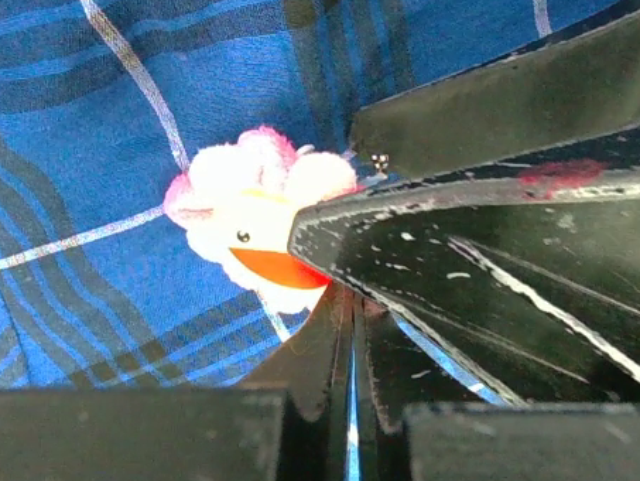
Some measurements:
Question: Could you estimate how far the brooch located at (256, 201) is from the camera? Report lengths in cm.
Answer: 13.4 cm

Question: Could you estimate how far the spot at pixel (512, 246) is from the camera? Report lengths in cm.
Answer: 9.9 cm

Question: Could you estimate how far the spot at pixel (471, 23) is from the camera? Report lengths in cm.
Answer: 14.2 cm

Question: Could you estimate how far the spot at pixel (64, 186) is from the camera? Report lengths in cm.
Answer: 15.4 cm

